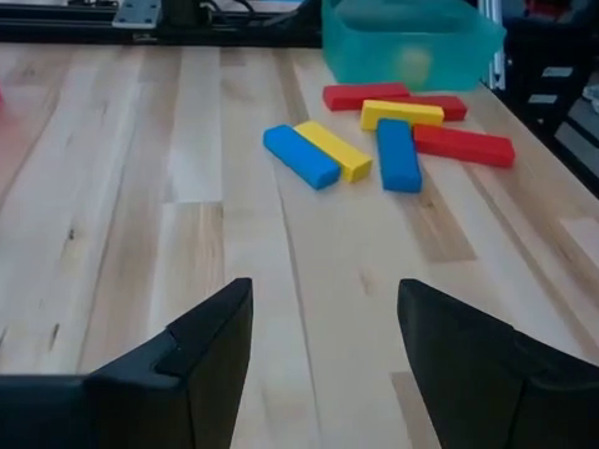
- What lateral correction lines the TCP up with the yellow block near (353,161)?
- 1.6 inches right
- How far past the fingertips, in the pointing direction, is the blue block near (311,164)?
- 9.0 inches
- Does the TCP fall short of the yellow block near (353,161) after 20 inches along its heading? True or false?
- false
